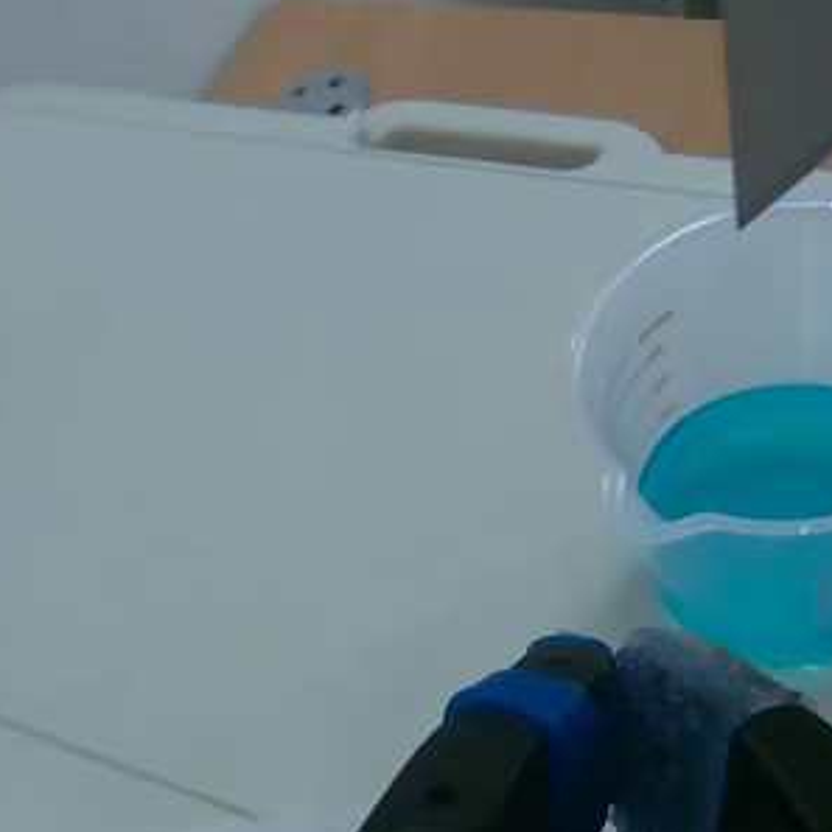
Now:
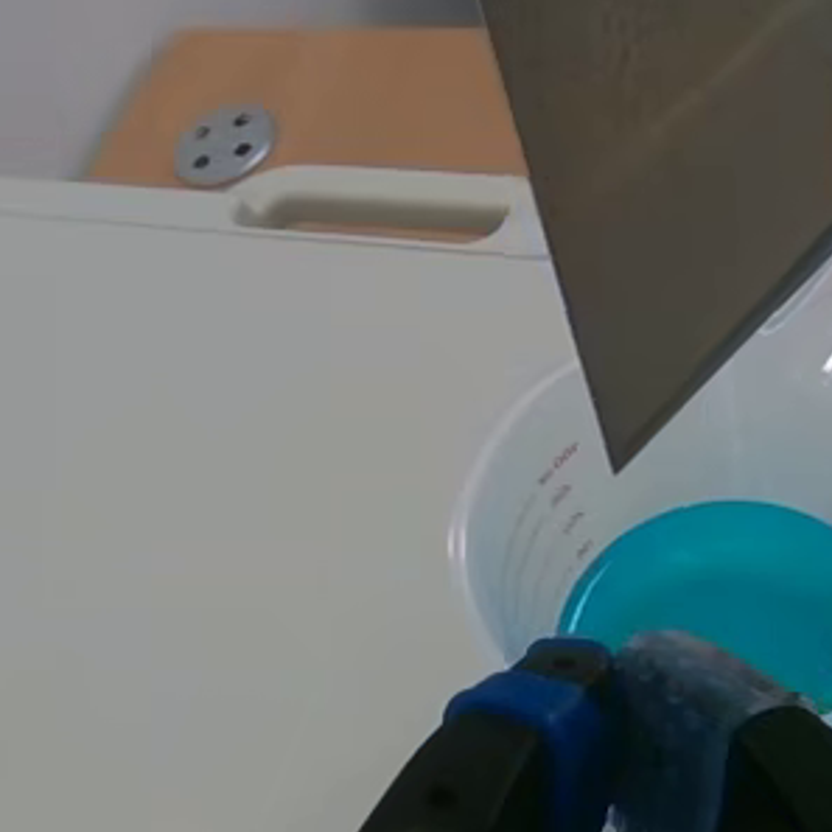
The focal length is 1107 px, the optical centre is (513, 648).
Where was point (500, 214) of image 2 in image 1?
[594, 150]
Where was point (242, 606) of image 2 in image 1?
[349, 467]
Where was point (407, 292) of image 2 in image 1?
[510, 210]
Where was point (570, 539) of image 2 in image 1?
[657, 401]
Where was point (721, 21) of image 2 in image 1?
out of view
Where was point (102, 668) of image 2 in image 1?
[219, 513]
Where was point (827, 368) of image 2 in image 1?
out of view
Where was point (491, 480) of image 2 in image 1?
[602, 327]
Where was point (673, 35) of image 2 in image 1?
out of view
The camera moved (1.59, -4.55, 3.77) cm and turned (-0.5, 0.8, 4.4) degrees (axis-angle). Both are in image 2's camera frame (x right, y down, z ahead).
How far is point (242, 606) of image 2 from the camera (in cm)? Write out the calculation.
Same point in image 1: (349, 467)
Lens distortion: small
With the camera's turn undone = (349, 467) rotated by (0.5, -0.8, -4.4) degrees = (319, 470)
Disparity in y = 470 - 606 = -136 px
Pixels from centre = 470 - 648 = -178 px
Depth = (focal length · move down - pixels from centre · move ahead) / disparity = (1107 · (-4.55) - (-178) · 3.77) / (-136) = (-5036.85 - (-671.06)) / (-136) = -4365.79 / (-136) = 32.1 cm
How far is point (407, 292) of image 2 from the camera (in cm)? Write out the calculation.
Same point in image 1: (510, 210)
Lens distortion: small
With the camera's turn undone = (510, 210) rotated by (0.5, -0.8, -4.4) degrees = (460, 201)
Disparity in y = 201 - 292 = -91 px
Pixels from centre = 201 - 648 = -447 px
Depth = (focal length · move down - pixels from centre · move ahead) / disparity = (1107 · (-4.55) - (-447) · 3.77) / (-91) = (-5036.85 - (-1685.19)) / (-91) = -3351.66 / (-91) = 36.8 cm
